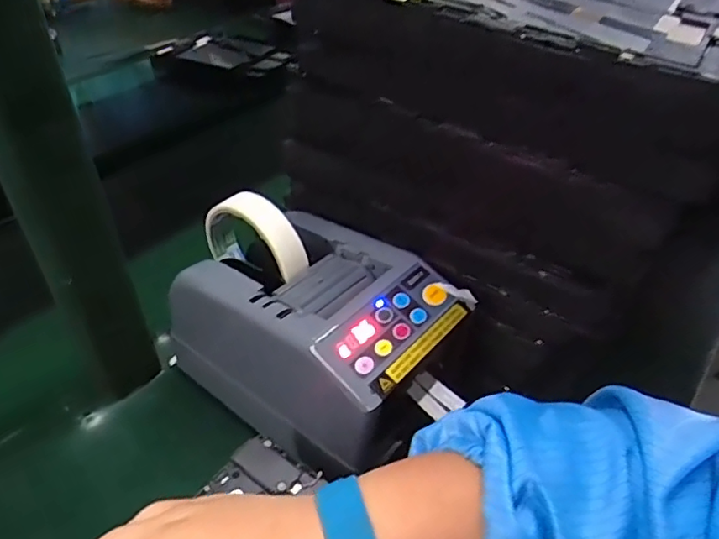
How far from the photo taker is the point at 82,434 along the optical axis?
1.381 feet

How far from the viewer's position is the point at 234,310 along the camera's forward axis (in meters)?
0.351

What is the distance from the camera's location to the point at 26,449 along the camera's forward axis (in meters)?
0.419

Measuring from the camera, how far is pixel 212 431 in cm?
42.0

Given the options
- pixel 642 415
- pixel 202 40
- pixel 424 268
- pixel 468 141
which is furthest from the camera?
pixel 202 40

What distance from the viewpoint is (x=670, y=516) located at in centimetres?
24.4

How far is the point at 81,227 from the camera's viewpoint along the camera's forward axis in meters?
0.361

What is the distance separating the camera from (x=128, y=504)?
37.1 centimetres

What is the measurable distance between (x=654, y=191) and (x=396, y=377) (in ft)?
0.531

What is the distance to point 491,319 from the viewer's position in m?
0.389

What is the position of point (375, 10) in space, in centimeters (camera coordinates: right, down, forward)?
(0.9, -14.0, 30.9)

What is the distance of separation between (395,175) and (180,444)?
244 mm

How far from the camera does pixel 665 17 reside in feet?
1.044

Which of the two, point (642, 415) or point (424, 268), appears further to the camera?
point (424, 268)

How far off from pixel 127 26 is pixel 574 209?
1.471m

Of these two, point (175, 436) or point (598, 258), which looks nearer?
point (598, 258)

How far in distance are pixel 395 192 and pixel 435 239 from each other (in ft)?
0.134

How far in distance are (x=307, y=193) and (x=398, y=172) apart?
0.277 ft

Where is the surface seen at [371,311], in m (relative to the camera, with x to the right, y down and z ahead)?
(0.007, 0.025, 0.336)

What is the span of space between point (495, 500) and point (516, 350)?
16.6cm

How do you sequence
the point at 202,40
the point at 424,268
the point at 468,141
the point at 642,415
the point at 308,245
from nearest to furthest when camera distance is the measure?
the point at 642,415 → the point at 468,141 → the point at 424,268 → the point at 308,245 → the point at 202,40

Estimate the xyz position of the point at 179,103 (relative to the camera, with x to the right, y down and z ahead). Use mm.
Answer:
(-359, -331, 1142)
